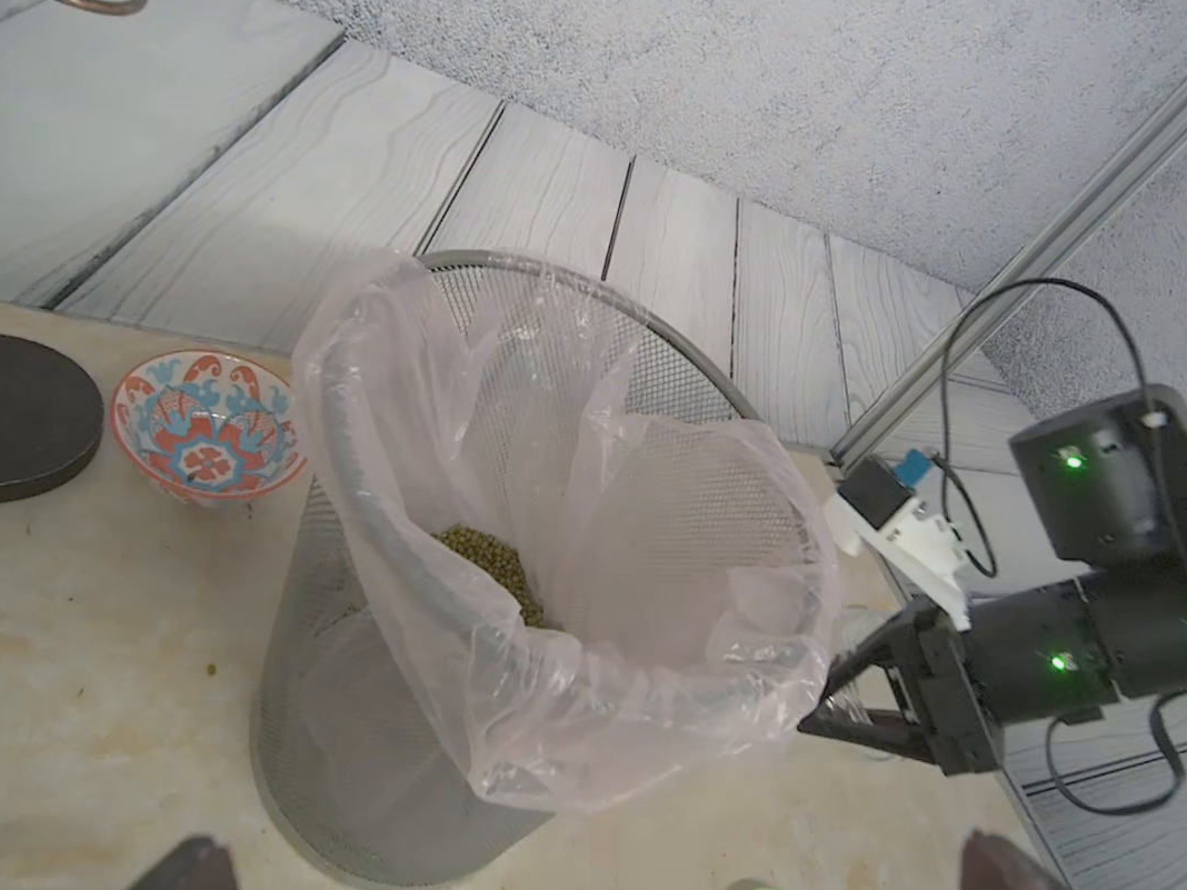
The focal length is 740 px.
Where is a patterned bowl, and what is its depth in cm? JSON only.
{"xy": [208, 446], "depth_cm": 52.4}
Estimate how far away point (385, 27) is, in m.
0.51
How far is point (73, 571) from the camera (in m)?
0.44
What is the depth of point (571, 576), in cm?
46.5
